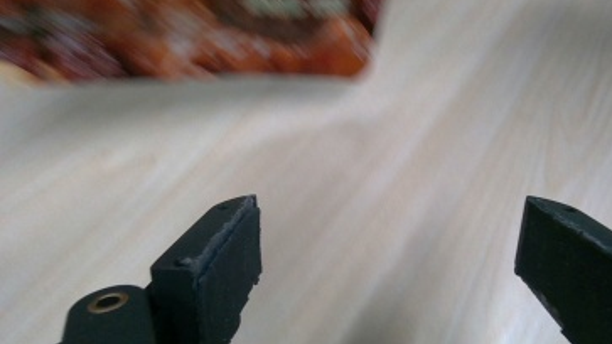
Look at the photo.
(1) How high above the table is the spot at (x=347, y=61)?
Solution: 2.3 centimetres
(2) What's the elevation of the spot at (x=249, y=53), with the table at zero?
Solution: 3.0 centimetres
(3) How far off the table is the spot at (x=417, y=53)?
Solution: 0.0 centimetres
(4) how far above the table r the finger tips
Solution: 4.7 centimetres
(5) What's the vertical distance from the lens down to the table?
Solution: 14.9 centimetres
